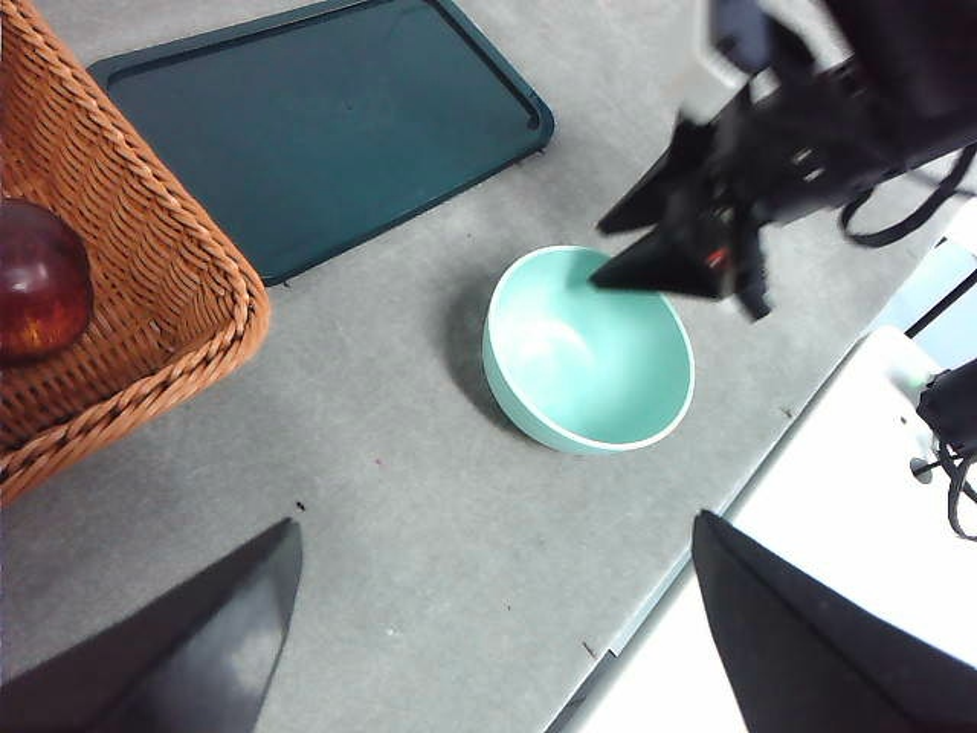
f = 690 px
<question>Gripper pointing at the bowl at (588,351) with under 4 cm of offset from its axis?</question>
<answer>No</answer>
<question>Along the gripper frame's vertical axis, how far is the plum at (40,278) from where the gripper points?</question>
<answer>According to the wrist camera, the plum at (40,278) sits relative to the claw's center line at 0.9 cm up.</answer>
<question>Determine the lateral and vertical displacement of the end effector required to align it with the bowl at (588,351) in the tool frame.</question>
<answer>The sideways and vertical offset from the gripper's axis to the bowl at (588,351) is 5.4 cm right and 7.1 cm down.</answer>
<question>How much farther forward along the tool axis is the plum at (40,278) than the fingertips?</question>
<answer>For the fingertips to be even with the plum at (40,278), the arm must advance 16.0 cm.</answer>
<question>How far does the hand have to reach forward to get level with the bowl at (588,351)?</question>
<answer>The forward offset of the bowl at (588,351) from the gripper's fingertips along the approach axis is 30.1 cm.</answer>
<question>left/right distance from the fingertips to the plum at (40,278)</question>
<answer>I need to move sideways to line up with the plum at (40,278), and the move is 17.9 cm left.</answer>
